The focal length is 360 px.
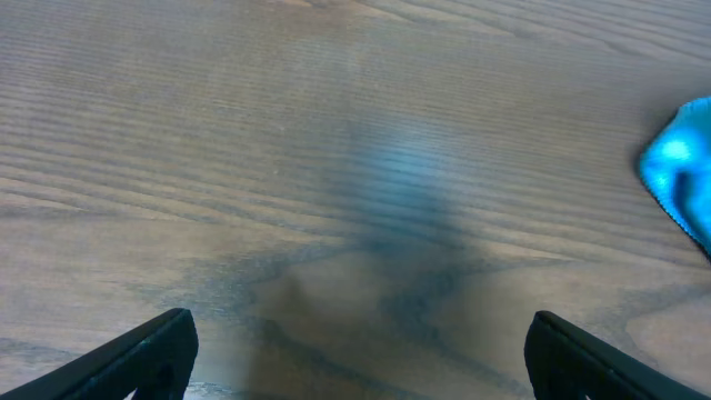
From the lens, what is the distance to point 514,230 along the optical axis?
20.7 centimetres

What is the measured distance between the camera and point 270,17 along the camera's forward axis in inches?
10.15

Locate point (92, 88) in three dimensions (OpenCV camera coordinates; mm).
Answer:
(-161, -68, 216)

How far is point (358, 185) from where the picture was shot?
0.21 m

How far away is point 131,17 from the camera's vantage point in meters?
0.24

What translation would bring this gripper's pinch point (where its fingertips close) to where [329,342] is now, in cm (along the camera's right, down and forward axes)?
(-1.3, 3.3, 7.5)

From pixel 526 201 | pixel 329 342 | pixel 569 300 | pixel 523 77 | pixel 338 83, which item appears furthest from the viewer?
pixel 523 77

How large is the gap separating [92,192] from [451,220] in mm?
194

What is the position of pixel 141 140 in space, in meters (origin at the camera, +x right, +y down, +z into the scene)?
(-0.124, -0.034, 0.204)

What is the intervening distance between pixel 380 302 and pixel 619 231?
154 millimetres

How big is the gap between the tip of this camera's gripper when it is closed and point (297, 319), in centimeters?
8.6

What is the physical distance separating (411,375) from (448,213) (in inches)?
3.45

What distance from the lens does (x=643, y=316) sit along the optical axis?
0.19 meters

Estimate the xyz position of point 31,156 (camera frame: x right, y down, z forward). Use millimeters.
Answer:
(-177, -24, 193)

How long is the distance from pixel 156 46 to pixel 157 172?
3.81 inches

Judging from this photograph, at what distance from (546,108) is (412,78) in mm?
96

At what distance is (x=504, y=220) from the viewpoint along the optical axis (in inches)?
8.25

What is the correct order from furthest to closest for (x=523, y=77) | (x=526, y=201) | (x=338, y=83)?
1. (x=523, y=77)
2. (x=338, y=83)
3. (x=526, y=201)

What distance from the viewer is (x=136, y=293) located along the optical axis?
0.558 ft

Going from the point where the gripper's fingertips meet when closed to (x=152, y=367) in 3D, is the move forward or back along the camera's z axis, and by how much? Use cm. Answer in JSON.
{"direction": "back", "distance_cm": 1.8}

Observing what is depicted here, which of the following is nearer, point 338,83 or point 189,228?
point 189,228

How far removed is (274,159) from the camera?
209 mm

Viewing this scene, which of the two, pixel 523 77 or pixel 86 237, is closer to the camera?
pixel 86 237

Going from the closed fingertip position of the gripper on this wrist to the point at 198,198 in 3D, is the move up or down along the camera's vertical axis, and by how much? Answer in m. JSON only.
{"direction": "up", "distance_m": 0.035}

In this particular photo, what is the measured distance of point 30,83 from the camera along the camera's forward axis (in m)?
0.21

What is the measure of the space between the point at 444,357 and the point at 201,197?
0.491 feet

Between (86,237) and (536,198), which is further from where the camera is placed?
(536,198)
